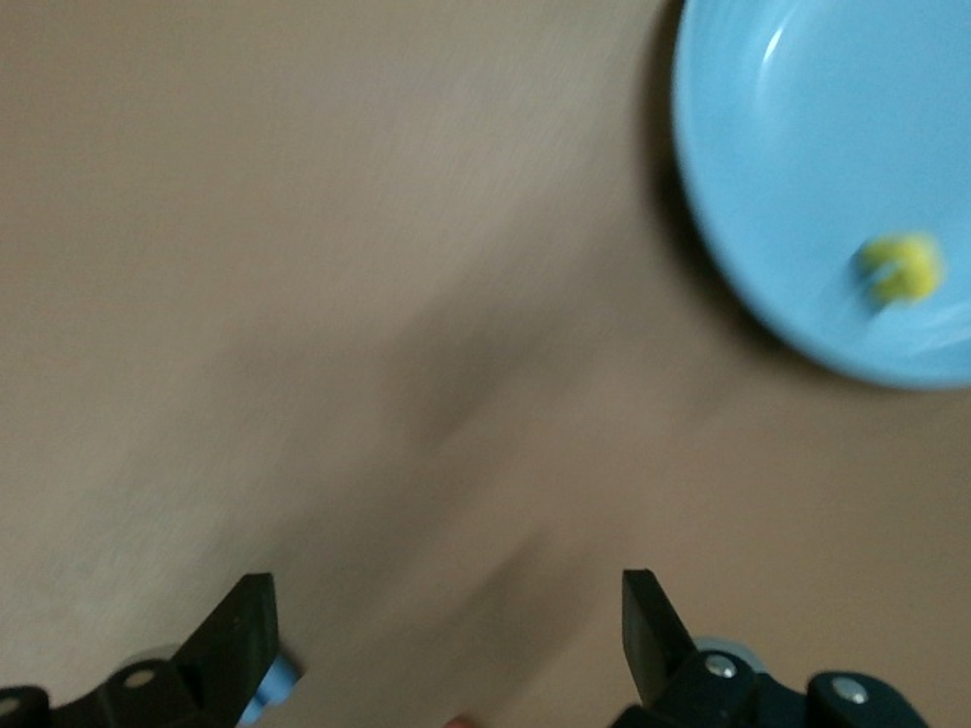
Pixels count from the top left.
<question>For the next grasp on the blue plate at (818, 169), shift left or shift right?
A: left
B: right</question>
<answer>B</answer>
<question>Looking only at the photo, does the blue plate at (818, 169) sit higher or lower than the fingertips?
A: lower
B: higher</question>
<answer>B</answer>
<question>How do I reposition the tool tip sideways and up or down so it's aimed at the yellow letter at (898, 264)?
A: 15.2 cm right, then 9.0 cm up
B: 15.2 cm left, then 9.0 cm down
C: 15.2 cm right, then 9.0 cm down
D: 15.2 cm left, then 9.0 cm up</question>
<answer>A</answer>
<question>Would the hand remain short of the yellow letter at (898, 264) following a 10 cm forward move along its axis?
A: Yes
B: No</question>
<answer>B</answer>
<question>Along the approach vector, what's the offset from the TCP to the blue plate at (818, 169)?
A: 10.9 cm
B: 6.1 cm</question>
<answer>B</answer>
